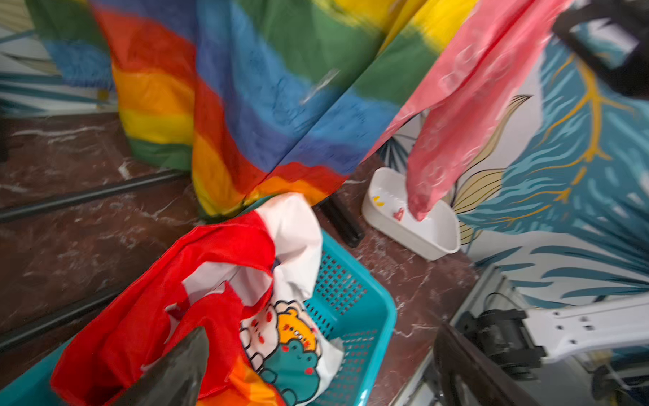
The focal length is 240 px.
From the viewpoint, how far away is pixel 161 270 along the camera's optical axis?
0.255 meters

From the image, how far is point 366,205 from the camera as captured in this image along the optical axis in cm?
57.4

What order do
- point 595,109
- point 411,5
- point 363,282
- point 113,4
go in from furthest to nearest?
point 595,109 → point 363,282 → point 113,4 → point 411,5

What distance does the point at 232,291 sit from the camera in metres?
0.289

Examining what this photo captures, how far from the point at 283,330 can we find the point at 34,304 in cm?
30.8

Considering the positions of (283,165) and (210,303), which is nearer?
(210,303)

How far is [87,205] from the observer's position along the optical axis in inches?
14.89

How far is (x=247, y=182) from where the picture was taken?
31.1 centimetres

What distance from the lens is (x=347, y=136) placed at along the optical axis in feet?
0.829

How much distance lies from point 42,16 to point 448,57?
504 mm

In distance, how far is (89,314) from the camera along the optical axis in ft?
1.011

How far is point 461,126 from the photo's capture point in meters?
0.386

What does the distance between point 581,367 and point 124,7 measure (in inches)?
40.89

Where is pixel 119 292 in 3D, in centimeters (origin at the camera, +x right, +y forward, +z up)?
(-26.2, 30.8, -10.6)

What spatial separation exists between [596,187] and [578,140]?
0.095 meters

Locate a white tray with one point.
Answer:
(436, 236)

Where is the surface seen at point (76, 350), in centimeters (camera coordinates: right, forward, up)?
(-20.8, 20.3, -11.5)

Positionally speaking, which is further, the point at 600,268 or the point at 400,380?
the point at 600,268
